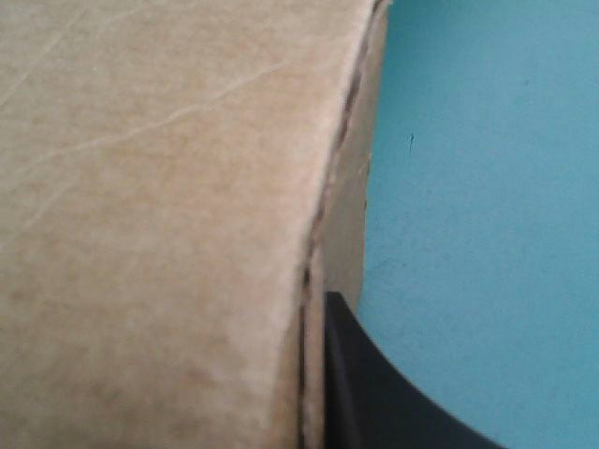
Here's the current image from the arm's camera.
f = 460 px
In terms of distance from the camera, does point x=528, y=339 exceed point x=584, y=192? -> No
Could you figure out which of point x=400, y=145 and point x=427, y=26 is farther away? -> Point x=427, y=26
Depth estimate for point x=270, y=352, please. -> 75 millimeters
Find the depth of point x=398, y=133. -> 301 millimeters
Give me the depth of point x=403, y=189. -> 281 millimeters
What's the distance between point x=528, y=339 and point x=270, y=352? -> 206 millimeters
